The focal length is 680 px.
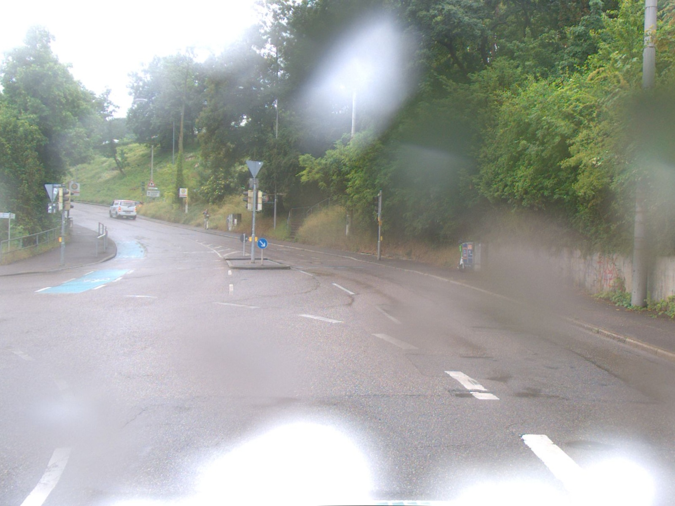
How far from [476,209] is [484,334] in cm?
1576

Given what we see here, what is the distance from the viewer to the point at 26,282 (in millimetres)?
23394

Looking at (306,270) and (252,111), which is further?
(252,111)

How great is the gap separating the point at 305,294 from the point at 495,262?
1030cm

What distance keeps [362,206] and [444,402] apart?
31387 millimetres

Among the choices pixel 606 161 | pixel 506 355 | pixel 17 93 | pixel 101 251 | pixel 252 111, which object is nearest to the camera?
pixel 506 355

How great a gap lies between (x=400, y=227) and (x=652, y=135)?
2226 cm

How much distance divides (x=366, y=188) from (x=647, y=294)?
2268 centimetres

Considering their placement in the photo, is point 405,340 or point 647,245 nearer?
point 405,340

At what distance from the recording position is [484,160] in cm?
2211

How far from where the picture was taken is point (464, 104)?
1029 inches

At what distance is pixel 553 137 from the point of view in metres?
18.9

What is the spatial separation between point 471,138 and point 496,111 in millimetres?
1375

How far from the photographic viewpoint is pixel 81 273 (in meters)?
26.3

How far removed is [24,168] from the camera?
3418 cm

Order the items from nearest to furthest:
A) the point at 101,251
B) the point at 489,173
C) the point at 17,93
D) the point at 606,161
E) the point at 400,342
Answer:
the point at 400,342, the point at 606,161, the point at 489,173, the point at 101,251, the point at 17,93

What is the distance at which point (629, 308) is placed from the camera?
14.5m

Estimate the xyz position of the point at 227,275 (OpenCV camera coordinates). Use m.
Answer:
(-3.87, 0.77, 24.25)

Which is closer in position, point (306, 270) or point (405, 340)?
point (405, 340)

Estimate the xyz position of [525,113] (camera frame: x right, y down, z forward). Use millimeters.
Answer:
(5389, -3804, 19234)

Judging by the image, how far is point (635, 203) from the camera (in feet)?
51.4

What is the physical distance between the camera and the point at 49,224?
125 feet

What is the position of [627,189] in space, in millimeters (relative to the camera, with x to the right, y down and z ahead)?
(6860, -1442, 15808)
